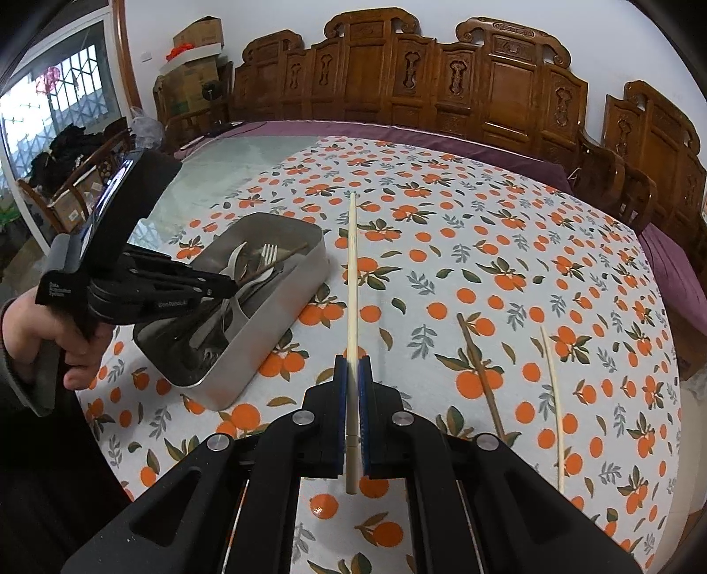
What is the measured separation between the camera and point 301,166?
528 millimetres

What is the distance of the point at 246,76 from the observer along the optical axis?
1313 millimetres

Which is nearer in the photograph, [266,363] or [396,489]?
[396,489]

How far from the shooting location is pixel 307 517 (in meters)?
0.151

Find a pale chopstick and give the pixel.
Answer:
[351,274]

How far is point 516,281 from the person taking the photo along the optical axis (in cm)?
28.4

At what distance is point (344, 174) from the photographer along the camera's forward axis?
481 mm

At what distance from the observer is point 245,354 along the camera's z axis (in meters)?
0.210

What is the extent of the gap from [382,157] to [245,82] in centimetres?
164.7

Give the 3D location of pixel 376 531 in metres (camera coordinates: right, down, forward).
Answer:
(0.018, 0.168, 0.141)

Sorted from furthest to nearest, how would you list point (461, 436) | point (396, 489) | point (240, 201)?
point (240, 201)
point (461, 436)
point (396, 489)

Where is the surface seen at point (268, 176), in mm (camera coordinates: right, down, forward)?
(-174, -254, 510)

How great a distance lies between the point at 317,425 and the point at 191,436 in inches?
7.63

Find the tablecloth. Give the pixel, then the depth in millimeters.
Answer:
[508, 247], 324 millimeters

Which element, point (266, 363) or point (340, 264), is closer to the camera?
point (266, 363)

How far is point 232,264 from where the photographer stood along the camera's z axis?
283mm

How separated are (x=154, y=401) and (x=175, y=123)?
1.894 meters

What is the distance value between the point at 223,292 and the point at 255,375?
8.1 cm

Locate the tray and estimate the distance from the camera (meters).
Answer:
(265, 327), 0.225 meters

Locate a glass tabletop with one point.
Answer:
[212, 177]

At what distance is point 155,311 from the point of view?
134 mm
